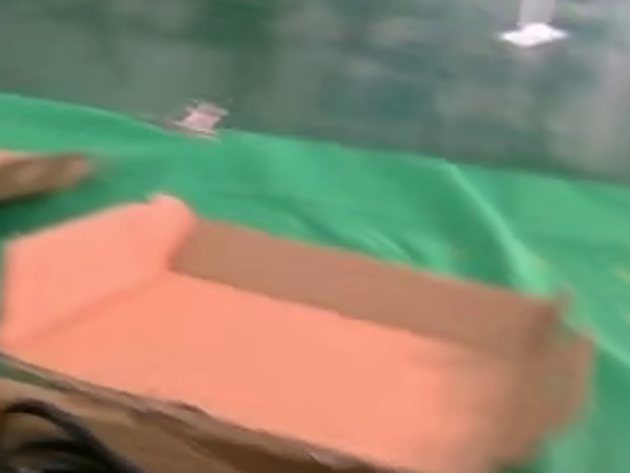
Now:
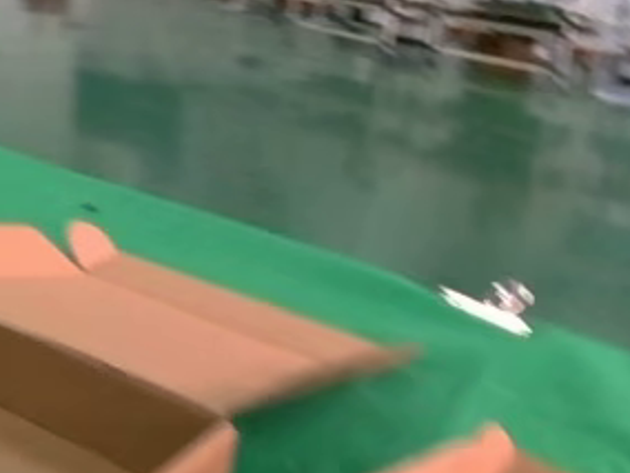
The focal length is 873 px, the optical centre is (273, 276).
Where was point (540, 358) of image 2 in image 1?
[221, 154]
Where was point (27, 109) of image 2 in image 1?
out of view
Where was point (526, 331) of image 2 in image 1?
[214, 138]
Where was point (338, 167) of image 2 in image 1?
[80, 54]
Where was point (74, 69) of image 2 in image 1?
out of view
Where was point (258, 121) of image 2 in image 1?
out of view
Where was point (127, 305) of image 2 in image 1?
out of view
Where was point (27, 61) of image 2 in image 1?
out of view
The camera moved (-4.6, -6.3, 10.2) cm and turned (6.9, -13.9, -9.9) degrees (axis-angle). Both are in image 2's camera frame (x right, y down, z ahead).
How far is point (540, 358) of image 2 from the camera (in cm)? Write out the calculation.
In image 1: (221, 154)
Lens distortion: small
Without the rotation = (221, 154) rotated by (-6.9, 13.9, 9.9) degrees = (446, 270)
Disparity in x = 446 - 540 = -94 px
Pixels from centre = 446 - 273 = 173 px
Depth = (focal length * move right - pixels from centre * move ahead) / disparity = (873 * (-4.6) - 173 * 10.2) / (-94) = (-4015.8 - 1764.6) / (-94) = -5780.4 / (-94) = 61.5 cm
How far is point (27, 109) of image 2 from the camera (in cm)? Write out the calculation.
In image 1: out of view, so can't triangulate
Depth by eye ≈ 407.0 cm
